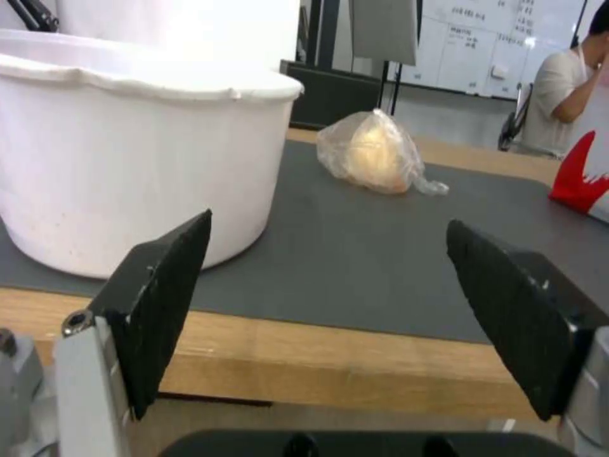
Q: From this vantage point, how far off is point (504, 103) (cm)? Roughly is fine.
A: 293 cm
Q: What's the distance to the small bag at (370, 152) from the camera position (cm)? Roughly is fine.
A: 38 cm
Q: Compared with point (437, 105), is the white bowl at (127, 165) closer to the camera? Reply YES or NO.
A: YES
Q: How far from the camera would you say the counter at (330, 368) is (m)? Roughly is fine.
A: 0.18 m
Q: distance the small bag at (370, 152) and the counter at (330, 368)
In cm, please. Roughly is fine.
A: 24 cm
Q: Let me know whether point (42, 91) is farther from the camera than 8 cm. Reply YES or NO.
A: YES
